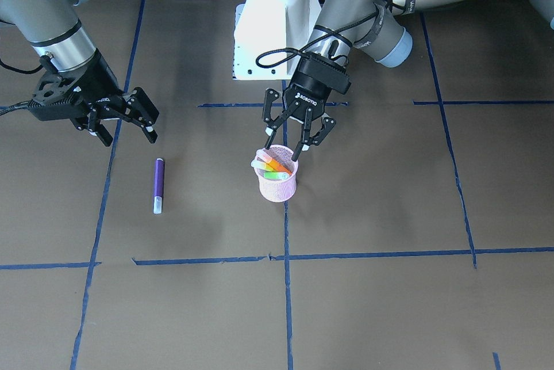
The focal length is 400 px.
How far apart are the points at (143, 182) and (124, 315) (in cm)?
29.3
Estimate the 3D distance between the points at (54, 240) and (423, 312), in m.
0.78
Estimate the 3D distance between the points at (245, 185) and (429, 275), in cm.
44.7
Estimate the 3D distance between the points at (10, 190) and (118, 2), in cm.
60.4
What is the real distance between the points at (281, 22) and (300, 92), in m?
0.33
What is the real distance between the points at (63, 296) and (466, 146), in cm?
94.7
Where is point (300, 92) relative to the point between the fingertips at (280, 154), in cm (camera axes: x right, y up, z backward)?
4.0, 10.6, 3.6
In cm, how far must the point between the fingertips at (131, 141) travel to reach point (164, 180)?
16.7
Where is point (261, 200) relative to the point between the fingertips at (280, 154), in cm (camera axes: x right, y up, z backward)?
-5.4, -8.3, -13.8
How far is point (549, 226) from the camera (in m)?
0.89
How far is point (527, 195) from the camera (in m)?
0.92
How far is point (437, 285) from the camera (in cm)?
82.3
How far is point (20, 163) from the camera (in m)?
0.90
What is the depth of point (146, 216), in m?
0.86
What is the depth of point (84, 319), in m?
0.77
